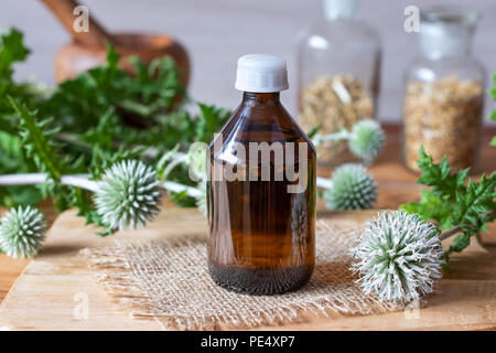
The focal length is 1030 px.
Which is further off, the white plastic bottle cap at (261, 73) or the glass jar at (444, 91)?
glass jar

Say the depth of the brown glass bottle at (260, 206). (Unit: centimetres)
58.1

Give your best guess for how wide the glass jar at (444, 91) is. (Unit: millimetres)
64

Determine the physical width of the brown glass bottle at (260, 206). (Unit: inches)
2.4

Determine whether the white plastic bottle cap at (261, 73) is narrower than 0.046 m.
Yes

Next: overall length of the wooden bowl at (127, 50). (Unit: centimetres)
11.7

